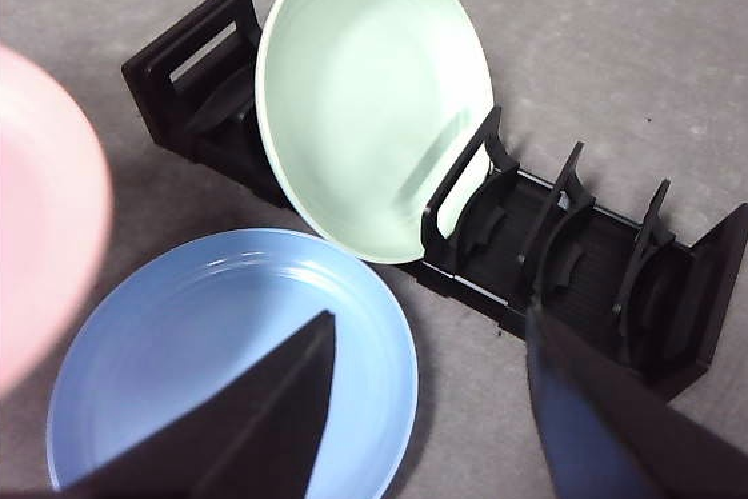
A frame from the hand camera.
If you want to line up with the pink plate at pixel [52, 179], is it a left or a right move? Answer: Left
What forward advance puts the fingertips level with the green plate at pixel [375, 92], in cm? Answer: 29.7 centimetres
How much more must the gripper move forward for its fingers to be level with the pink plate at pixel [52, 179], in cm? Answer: 16.9 centimetres
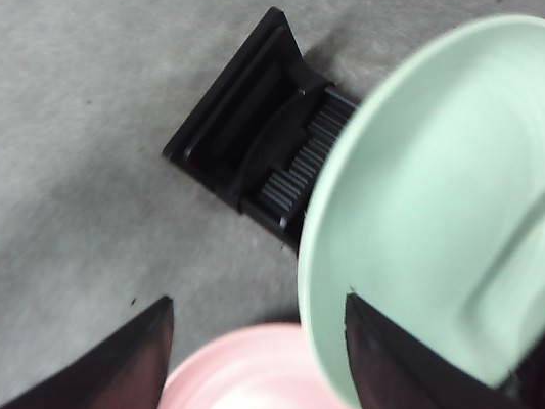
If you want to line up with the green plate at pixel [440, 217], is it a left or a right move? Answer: Right
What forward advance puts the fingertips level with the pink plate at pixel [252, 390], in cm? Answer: 13.9 centimetres
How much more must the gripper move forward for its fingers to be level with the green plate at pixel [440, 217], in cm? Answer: 12.0 centimetres
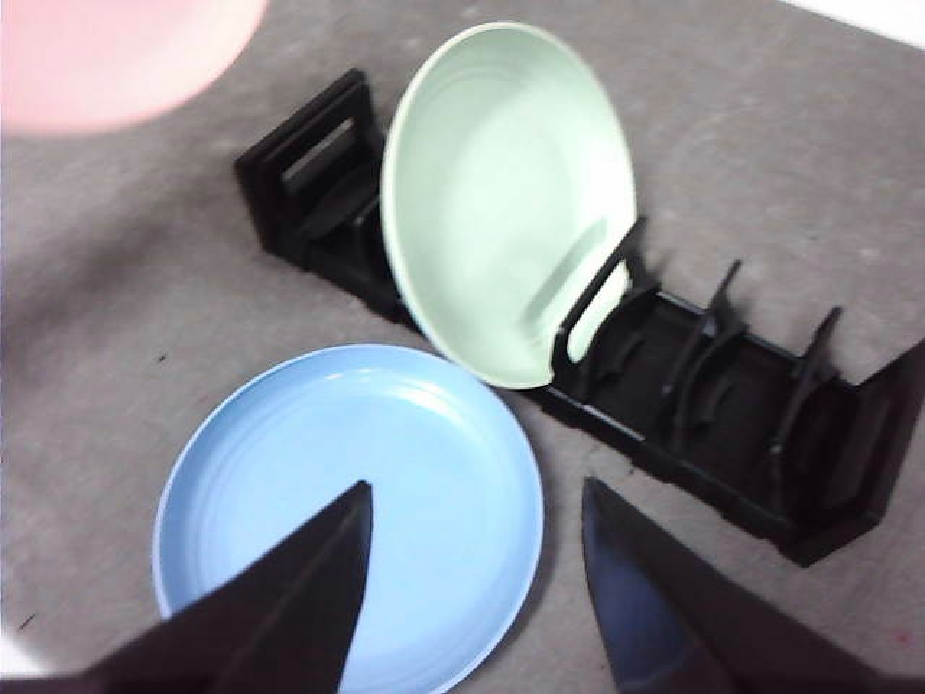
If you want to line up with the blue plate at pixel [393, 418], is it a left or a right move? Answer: Left
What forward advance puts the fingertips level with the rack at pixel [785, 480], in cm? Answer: 20.1 centimetres
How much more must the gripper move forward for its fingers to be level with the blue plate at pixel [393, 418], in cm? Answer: 24.6 centimetres
